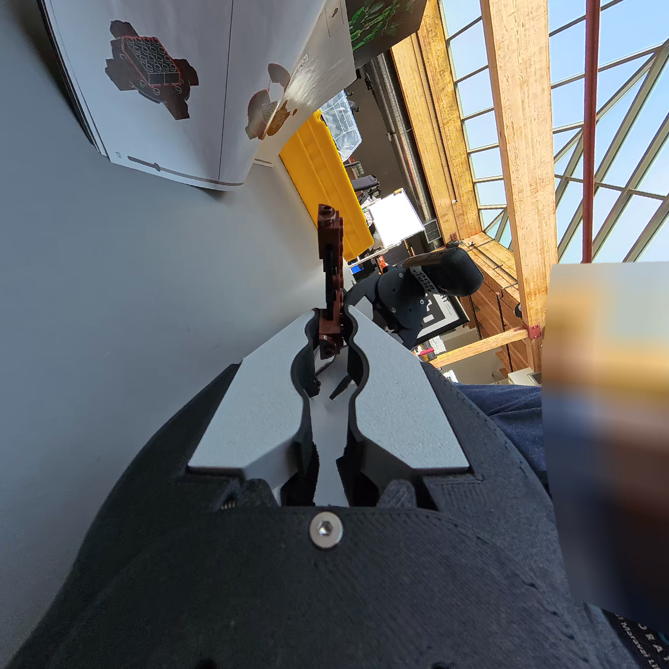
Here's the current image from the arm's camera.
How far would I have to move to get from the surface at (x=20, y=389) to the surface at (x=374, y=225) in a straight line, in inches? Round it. around 177 in
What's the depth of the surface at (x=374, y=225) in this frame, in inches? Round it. around 165 in
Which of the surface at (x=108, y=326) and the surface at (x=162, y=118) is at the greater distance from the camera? the surface at (x=162, y=118)
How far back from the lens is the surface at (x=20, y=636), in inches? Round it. around 3 in
